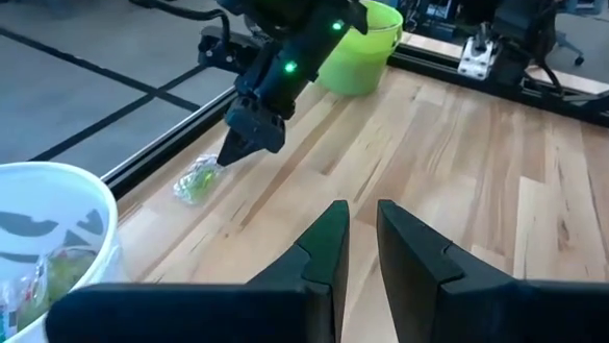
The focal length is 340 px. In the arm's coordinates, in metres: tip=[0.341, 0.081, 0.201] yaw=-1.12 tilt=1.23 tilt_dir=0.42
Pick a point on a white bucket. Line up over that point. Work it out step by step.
White bucket: at (52, 192)
Spot straight below the gripper: below the image
Error right in the image ≈ -0.216 m
Error up in the image ≈ 0.106 m
Image right, in the arm's axes = (cos(yaw), sin(yaw)) = (cos(-1.12), sin(-1.12)) = (0.436, -0.900)
Image up, in the arm's axes = (-sin(yaw), cos(yaw)) = (0.900, 0.436)
Move = error right × image right + error up × image up = -0.216 × (0.436, -0.900) + 0.106 × (0.900, 0.436) = (0.001, 0.241) m
Target = tip + move = (0.341, 0.081) + (0.001, 0.241) = (0.342, 0.322) m
Distance to move = √(0.001² + 0.241²) = 0.241 m
Lined up before the move (within 0.02 m)? 0.241 ≥ 0.02, so no
